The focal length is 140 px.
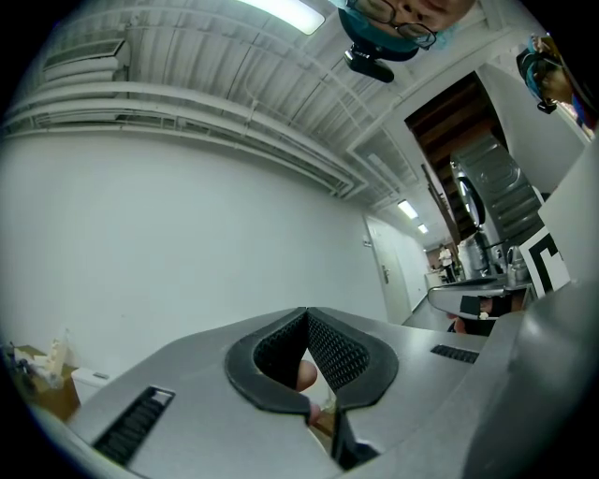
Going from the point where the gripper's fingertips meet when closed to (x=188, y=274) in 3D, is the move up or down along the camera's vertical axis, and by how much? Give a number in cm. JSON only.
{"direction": "down", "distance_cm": 16.9}

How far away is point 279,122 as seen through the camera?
1050mm

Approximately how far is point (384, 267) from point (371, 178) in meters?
1.49

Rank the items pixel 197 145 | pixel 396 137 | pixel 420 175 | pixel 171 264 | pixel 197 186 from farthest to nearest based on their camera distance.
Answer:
pixel 420 175, pixel 396 137, pixel 197 145, pixel 197 186, pixel 171 264

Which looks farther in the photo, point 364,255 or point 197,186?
point 364,255

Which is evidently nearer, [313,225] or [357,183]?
[313,225]

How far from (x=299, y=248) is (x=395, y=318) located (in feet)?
6.64

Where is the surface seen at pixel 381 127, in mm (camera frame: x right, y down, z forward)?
(938, -1281, 1249)

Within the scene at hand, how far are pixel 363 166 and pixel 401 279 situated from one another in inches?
89.12

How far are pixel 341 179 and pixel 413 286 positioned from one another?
2989 millimetres

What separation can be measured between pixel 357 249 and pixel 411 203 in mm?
2369

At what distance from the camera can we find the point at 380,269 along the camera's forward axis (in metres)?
2.04

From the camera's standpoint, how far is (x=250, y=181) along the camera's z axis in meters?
1.28

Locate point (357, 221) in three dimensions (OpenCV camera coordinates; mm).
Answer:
(926, -281, 2191)

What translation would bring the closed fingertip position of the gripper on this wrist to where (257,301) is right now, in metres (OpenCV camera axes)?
(-0.299, 0.385, 0.801)

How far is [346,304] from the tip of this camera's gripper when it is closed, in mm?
1498

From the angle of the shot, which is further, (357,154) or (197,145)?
(357,154)

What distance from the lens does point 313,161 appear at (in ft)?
4.89

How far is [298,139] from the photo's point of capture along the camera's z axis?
121.4 cm

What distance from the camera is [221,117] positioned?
0.91 metres

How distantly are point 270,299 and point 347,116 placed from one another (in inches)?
78.83

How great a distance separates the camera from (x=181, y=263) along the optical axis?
28.48 inches

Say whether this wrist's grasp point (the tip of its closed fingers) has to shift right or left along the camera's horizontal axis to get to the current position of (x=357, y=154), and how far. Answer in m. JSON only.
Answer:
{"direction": "right", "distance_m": 0.701}

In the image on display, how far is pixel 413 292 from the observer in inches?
102.62

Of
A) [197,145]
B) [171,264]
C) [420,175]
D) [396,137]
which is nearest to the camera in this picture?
[171,264]

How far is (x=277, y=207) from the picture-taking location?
1.36 m

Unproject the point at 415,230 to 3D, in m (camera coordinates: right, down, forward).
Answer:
(4.044, -0.279, 4.171)
